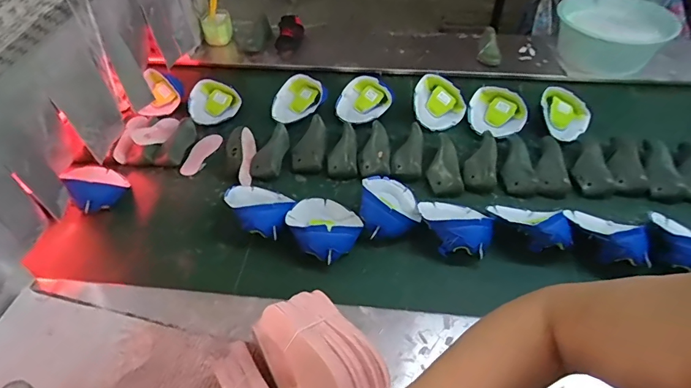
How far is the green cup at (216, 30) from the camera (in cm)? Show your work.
Endpoints: (219, 9), (219, 46)
Real size ~ 12.0 cm
Size in the image = 46 - 9 = 37 px
Focal length ~ 430 px
Depth = focal length * real size / size in the image = 430 * 12.0 / 37 = 139.5 cm
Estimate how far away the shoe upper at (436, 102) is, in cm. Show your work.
Endpoints: (438, 74), (438, 131)
Real size ~ 15.0 cm
Size in the image = 131 - 74 = 57 px
Depth = focal length * real size / size in the image = 430 * 15.0 / 57 = 113.2 cm
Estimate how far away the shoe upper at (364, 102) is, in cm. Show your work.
Endpoints: (337, 100), (392, 100)
Real size ~ 15.0 cm
Size in the image = 392 - 337 = 55 px
Depth = focal length * real size / size in the image = 430 * 15.0 / 55 = 117.3 cm
